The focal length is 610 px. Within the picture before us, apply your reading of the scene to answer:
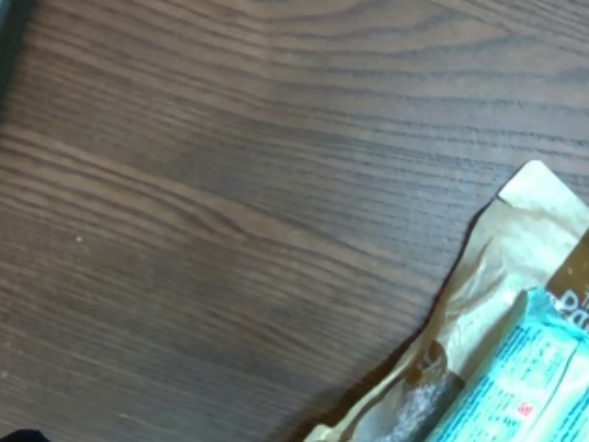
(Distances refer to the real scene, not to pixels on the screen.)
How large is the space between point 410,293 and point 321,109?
101 mm

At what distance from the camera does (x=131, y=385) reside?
30.8cm

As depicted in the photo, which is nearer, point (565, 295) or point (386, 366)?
point (565, 295)

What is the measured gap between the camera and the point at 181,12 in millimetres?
305

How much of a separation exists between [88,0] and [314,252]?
0.164m

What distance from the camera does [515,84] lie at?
0.293 metres

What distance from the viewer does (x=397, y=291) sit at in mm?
297

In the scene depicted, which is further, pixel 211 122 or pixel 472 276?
pixel 211 122

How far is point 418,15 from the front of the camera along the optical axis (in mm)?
296

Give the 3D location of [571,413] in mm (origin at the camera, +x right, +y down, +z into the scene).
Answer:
(115, 80, 238)

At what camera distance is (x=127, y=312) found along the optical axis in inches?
12.13

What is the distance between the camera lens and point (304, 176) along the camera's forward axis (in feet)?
0.987

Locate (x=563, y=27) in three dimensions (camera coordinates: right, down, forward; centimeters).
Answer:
(13.3, -9.5, 29.1)

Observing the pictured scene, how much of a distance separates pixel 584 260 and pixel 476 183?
63 millimetres

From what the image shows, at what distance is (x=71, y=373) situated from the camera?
0.311 metres

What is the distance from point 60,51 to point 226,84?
8.2 cm
